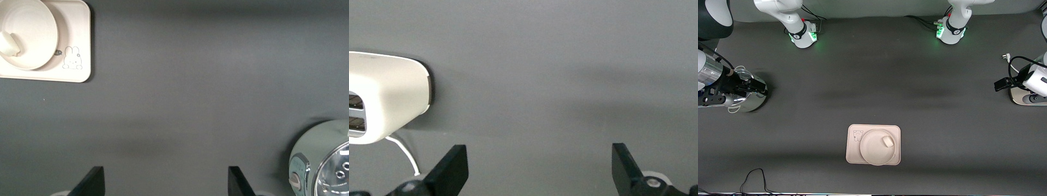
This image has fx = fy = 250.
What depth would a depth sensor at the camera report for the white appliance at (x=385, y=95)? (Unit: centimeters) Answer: 42.4 cm.
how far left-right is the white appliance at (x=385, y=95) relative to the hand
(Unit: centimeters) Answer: Left 28.5 cm.
